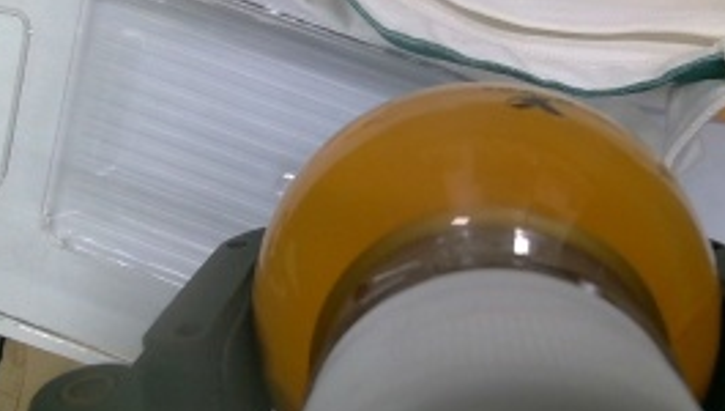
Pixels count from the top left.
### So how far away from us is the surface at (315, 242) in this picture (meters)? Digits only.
0.080

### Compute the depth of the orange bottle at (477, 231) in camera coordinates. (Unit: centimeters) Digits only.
7.1

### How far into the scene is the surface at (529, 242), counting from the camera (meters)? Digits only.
0.069

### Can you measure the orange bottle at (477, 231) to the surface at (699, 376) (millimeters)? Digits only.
40

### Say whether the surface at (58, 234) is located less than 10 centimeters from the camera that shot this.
no

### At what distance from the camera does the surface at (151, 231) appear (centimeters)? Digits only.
33.0

